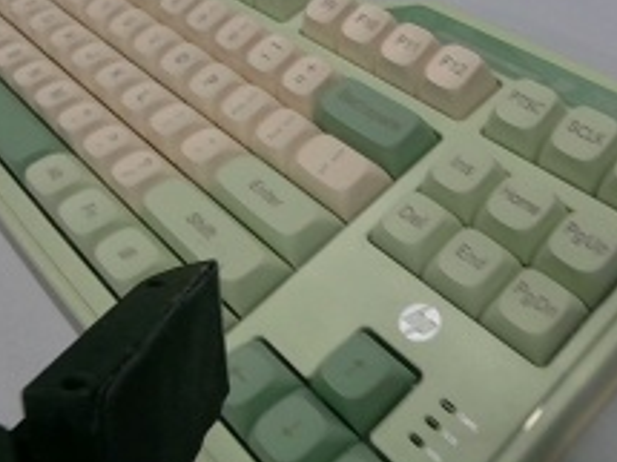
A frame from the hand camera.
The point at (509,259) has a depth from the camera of 0.14 m.
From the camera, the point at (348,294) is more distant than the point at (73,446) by 0.09 m.
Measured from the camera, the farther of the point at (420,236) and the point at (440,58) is the point at (440,58).
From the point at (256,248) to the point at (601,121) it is 0.09 m.
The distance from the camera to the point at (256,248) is 0.17 m.
